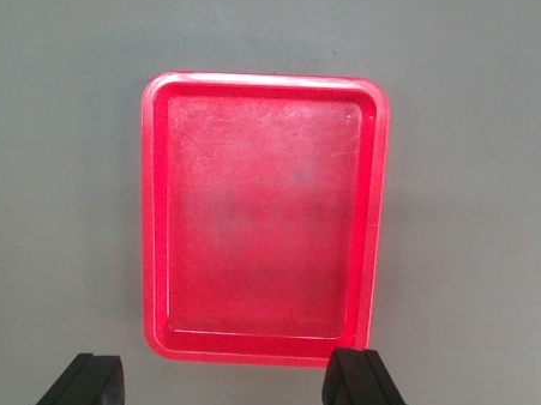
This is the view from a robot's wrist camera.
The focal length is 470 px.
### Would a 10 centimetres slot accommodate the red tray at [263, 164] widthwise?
No.

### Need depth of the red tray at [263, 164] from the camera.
It's roughly 53.1 centimetres from the lens.

